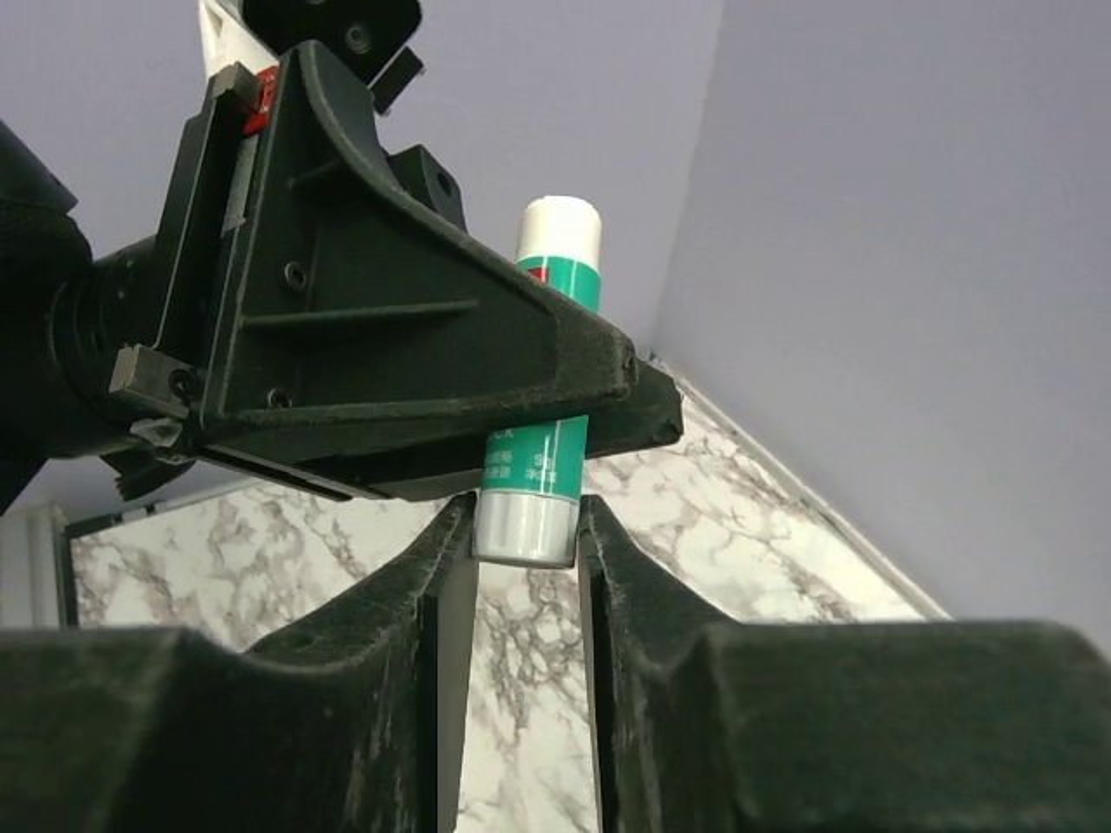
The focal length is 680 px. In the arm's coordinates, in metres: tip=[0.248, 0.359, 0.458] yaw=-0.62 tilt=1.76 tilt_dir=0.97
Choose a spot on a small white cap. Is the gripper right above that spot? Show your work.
Small white cap: at (561, 226)
Going straight down, the gripper lands at: (534, 510)
Offset right in the image ≈ -0.001 m
Offset up in the image ≈ 0.029 m
Image right, in the arm's axes = (cos(yaw), sin(yaw)) = (cos(-0.62), sin(-0.62)) = (0.814, -0.581)
Image up, in the arm's axes = (-sin(yaw), cos(yaw)) = (0.581, 0.814)
Move = offset right × image right + offset up × image up = -0.001 × (0.814, -0.581) + 0.029 × (0.581, 0.814) = (0.016, 0.024) m
Target = tip + move = (0.248, 0.359) + (0.016, 0.024) = (0.264, 0.383) m
Distance to move = √(0.016² + 0.024²) = 0.029 m
Lined up (within 0.02 m)? 0.029 ≥ 0.02, so no
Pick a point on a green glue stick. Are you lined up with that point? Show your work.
Green glue stick: at (530, 493)
Going straight down, the gripper lands at: (534, 510)
Offset right in the image ≈ -0.003 m
Offset up in the image ≈ -0.015 m (measured in the arm's xy plane; from this camera angle, the point appears above the landing spot)
Image right, in the arm's axes = (cos(yaw), sin(yaw)) = (cos(-0.62), sin(-0.62)) = (0.814, -0.581)
Image up, in the arm's axes = (-sin(yaw), cos(yaw)) = (0.581, 0.814)
Move = offset right × image right + offset up × image up = -0.003 × (0.814, -0.581) + (-0.015) × (0.581, 0.814) = (-0.011, -0.010) m
Target = tip + move = (0.248, 0.359) + (-0.011, -0.010) = (0.237, 0.349) m
Distance to move = √((-0.011)² + (-0.010)²) = 0.015 m
Lined up (within 0.02 m)? 0.015 < 0.02, so yes
